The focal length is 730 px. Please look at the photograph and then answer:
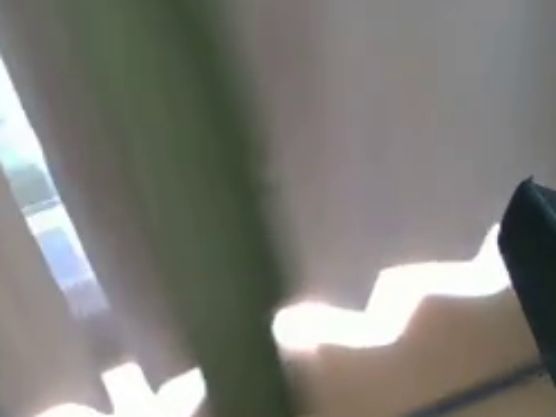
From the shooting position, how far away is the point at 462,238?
110.5 centimetres

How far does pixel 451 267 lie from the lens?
113.0 centimetres

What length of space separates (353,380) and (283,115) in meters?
0.446

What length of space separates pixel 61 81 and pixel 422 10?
0.427 metres

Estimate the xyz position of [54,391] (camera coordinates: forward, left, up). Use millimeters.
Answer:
(1028, 330, -268)

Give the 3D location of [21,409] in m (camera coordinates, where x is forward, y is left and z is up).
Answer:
(1.030, 0.383, -0.298)

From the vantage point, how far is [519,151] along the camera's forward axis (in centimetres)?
104.9

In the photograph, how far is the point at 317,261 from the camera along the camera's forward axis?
3.444 feet

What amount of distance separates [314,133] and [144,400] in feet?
1.590

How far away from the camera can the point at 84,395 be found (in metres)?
1.047

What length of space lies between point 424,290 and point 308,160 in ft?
1.052

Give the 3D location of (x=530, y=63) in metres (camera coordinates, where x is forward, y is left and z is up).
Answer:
(0.978, -0.311, 0.181)

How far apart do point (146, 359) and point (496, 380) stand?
1.666 ft

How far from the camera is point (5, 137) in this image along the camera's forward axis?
79.7cm

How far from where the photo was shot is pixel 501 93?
990mm

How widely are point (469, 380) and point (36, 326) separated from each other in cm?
62.8

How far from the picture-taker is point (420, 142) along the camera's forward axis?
3.251ft

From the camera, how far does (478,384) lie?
109.1cm
